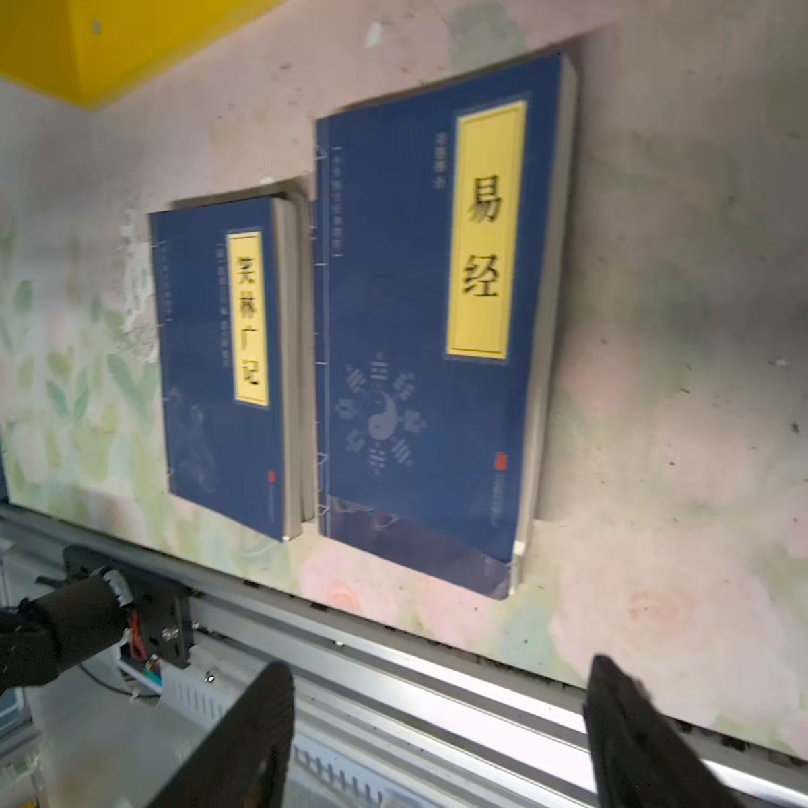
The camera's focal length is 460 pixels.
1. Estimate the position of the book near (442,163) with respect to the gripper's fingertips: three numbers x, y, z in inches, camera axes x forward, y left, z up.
(4.1, -0.2, 6.1)
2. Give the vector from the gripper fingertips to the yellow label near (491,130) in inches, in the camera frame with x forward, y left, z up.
(3.5, -1.0, 6.3)
